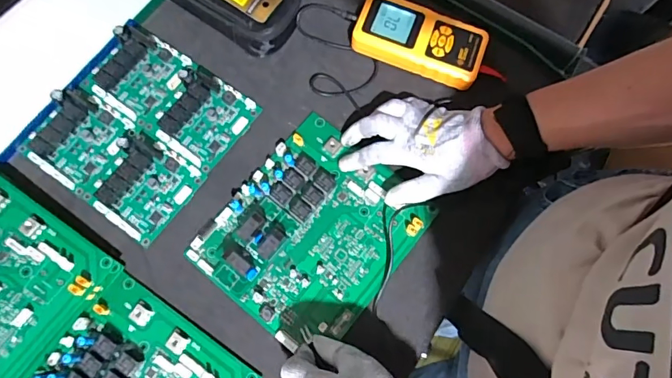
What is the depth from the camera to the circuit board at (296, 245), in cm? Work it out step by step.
Edge pixels: (397, 169), (260, 324)
Actual size across the view ≈ 20.5 cm
Size in the image = √((397 - 260)² + (324 - 169)²) = 207 px
Focal length ≈ 440 px
Distance = focal length × actual size / size in the image = 440 × 20.5 / 207 = 43.6 cm
